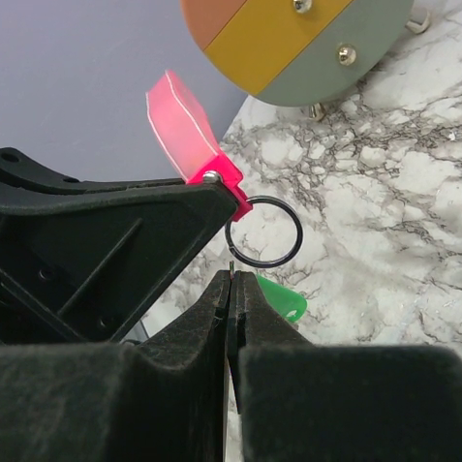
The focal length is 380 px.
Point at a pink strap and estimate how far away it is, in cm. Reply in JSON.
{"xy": [177, 118], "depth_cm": 14.8}
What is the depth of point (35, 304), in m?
0.14
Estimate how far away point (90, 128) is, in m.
0.66
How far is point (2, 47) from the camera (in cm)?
57.0
